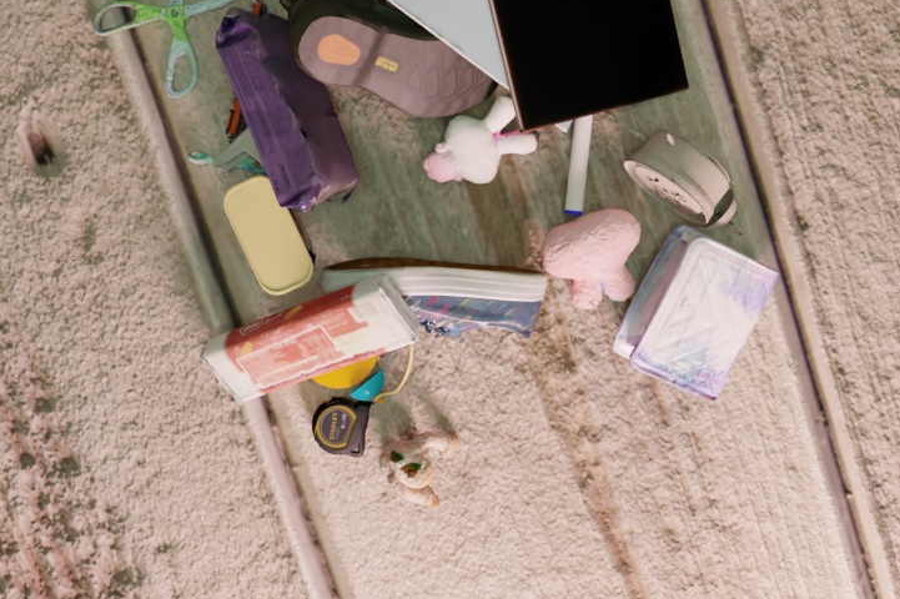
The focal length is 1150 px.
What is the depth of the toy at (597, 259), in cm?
120.4
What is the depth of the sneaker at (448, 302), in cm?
118.8
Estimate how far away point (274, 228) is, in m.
1.14
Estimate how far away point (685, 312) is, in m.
1.18
